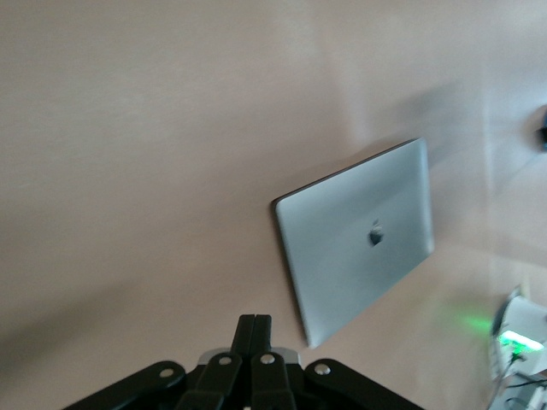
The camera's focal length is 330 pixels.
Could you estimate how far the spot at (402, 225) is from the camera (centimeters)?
Approx. 53.2 cm.
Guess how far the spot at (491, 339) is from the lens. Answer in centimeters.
Approx. 86.2 cm.
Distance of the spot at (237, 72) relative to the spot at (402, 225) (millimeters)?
Approx. 356 mm.
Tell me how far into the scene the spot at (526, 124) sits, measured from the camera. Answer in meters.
Approx. 0.821 m.
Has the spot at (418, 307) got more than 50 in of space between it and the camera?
No.
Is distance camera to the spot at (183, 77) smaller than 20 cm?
No.
